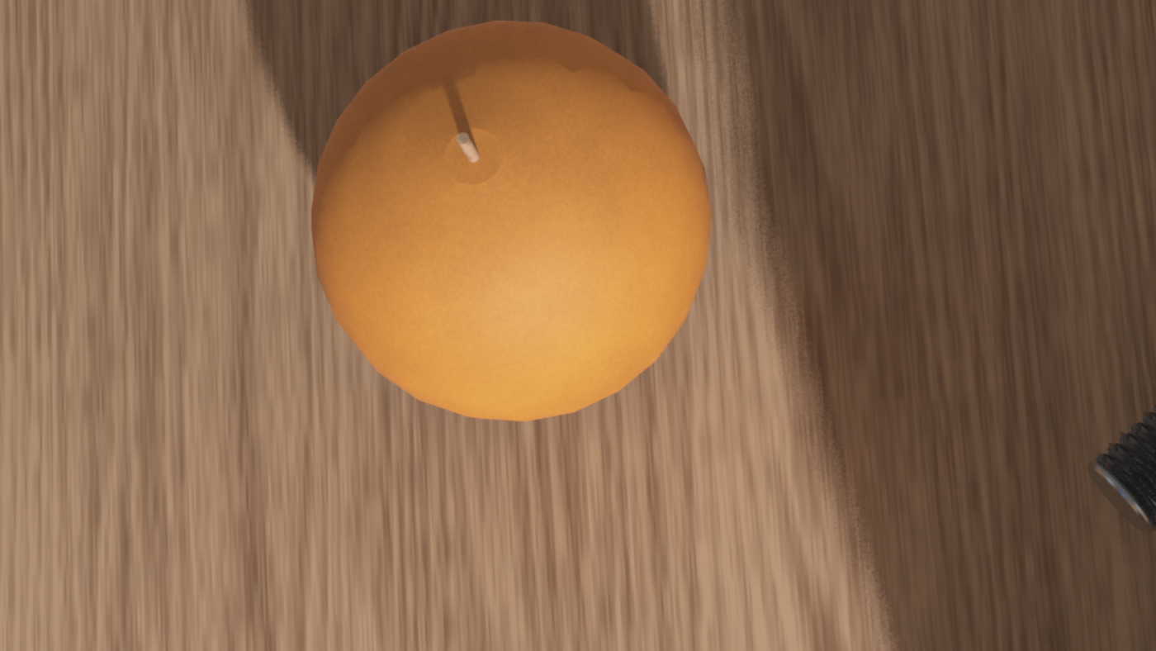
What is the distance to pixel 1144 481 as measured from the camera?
2.542 ft

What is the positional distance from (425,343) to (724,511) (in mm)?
82

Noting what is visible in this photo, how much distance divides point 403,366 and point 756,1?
129mm

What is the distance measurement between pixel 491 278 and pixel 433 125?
34mm

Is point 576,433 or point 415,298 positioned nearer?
point 415,298

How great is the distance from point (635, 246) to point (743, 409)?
66 millimetres

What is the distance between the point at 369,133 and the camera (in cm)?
78.0

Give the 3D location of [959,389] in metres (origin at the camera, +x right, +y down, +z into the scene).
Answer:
(0.081, 0.014, 0.815)

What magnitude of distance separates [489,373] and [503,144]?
4.7 centimetres

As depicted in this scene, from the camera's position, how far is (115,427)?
84.7 cm

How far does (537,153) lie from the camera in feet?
2.515

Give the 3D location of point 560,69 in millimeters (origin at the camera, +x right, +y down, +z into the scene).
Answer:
(-4, -52, 777)

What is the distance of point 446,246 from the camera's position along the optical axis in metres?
0.766

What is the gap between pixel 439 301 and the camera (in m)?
0.769

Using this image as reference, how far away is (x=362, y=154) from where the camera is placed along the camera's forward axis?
779 millimetres

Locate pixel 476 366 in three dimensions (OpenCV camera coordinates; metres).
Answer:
(-0.020, 0.008, 0.775)

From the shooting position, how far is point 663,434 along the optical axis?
2.702ft

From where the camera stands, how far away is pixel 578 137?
30.28 inches

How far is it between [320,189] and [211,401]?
0.248 feet
